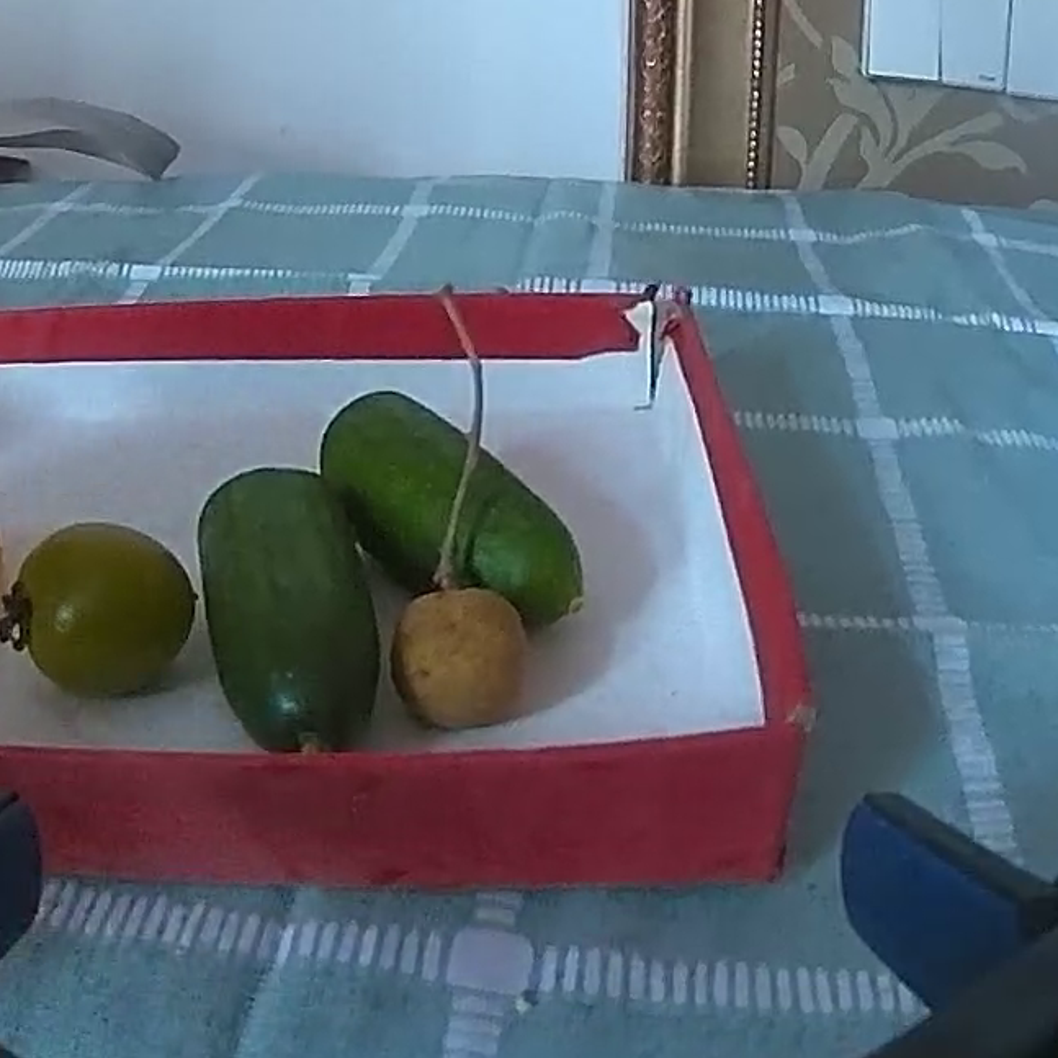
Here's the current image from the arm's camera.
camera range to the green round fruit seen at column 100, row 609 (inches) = 9.1
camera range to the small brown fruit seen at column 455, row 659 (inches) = 8.7
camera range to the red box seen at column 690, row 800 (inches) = 7.1
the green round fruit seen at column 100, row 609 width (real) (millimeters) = 37
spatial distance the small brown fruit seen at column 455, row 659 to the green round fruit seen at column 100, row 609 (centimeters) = 7.0
